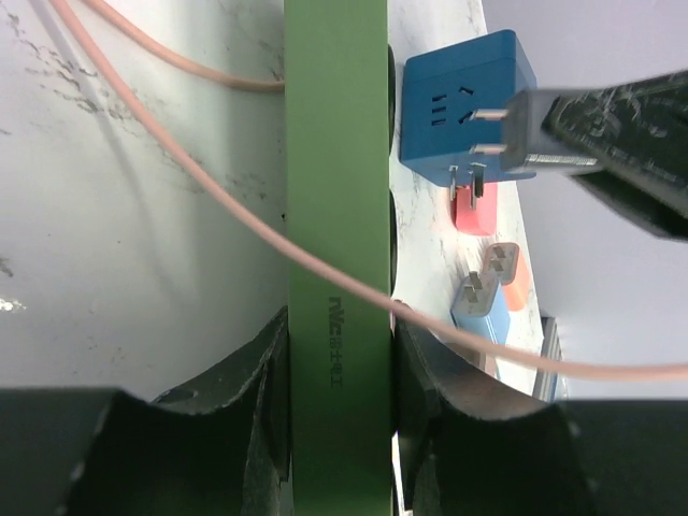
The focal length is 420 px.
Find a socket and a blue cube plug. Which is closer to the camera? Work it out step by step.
Socket: at (505, 260), depth ≈ 33.7 cm
Blue cube plug: at (459, 80), depth ≈ 21.1 cm
Compare the depths: 21.1 < 33.7
Closer: blue cube plug
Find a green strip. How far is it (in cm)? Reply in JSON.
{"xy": [338, 153], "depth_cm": 10.9}
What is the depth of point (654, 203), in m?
0.180
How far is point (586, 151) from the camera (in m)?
0.139
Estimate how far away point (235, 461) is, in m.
0.054
